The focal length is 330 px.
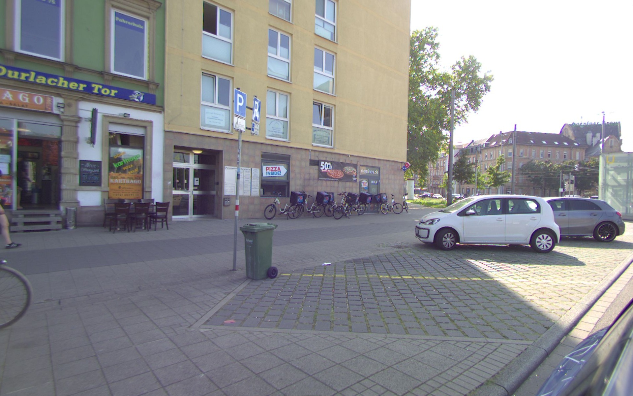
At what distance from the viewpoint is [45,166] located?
43.3ft

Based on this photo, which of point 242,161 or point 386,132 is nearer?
point 242,161

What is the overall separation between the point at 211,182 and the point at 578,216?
14121mm

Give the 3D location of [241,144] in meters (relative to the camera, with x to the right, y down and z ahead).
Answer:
(-3.04, -2.03, 13.96)

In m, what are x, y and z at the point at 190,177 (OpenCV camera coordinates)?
(-5.18, -0.70, 13.89)

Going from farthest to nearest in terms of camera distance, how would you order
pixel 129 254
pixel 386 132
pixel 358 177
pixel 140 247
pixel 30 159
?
pixel 386 132
pixel 358 177
pixel 30 159
pixel 140 247
pixel 129 254

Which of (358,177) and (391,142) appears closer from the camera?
(358,177)

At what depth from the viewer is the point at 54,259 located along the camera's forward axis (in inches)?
253

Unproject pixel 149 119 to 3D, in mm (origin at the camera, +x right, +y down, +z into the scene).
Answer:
(-5809, -2568, 11667)

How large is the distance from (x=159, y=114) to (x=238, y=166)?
3.57 m

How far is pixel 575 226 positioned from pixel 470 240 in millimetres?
4831

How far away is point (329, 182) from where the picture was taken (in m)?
17.5

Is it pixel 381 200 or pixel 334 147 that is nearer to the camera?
pixel 334 147

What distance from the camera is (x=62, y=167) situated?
396 inches

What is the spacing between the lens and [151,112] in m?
11.7

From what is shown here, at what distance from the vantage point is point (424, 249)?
336 inches

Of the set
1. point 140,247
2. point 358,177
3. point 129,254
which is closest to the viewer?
point 129,254

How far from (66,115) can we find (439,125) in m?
34.0

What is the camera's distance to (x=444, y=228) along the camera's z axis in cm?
879

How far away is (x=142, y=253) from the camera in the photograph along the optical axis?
7095 millimetres

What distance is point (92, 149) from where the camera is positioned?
1062 centimetres

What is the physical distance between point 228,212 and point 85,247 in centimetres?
641

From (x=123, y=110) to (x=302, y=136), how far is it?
7710mm
